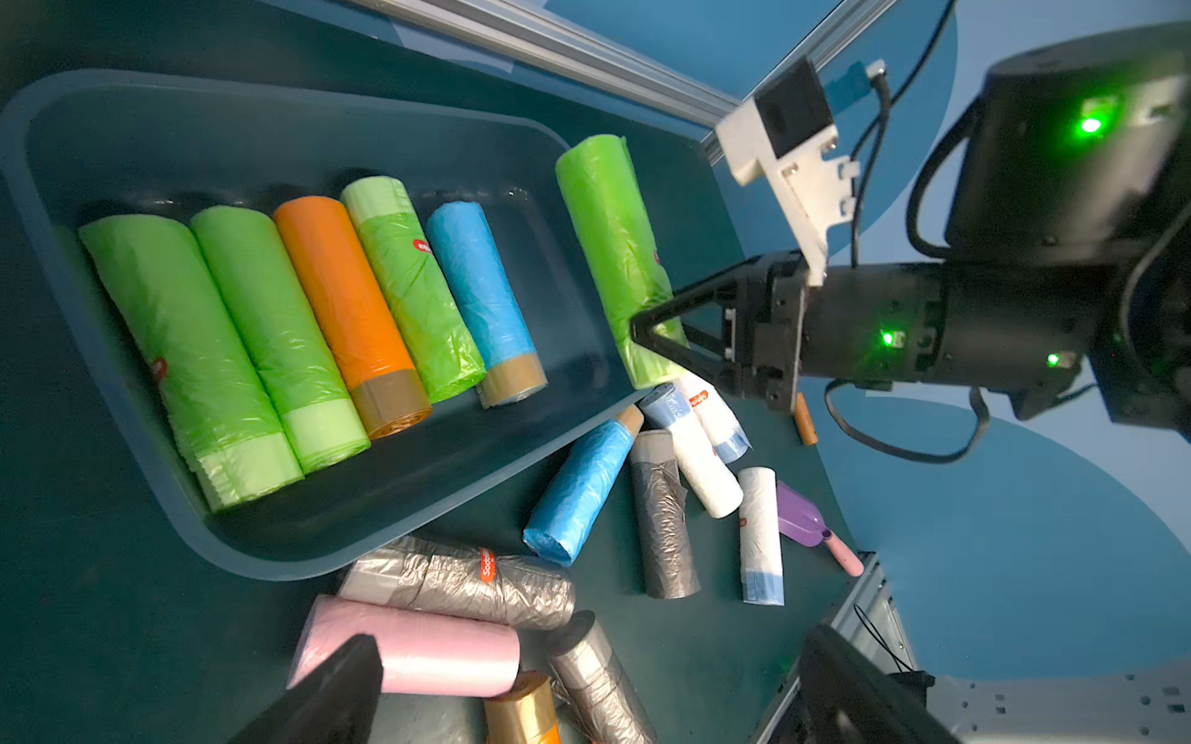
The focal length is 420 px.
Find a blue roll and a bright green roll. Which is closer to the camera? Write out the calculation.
Blue roll: pixel (564, 515), depth ≈ 32.1 cm
Bright green roll: pixel (440, 345), depth ≈ 27.8 cm
Compare the depths: 27.8 < 32.1
Closer: bright green roll
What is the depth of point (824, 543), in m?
0.612
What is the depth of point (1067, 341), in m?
0.164
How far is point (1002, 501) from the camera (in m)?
0.564
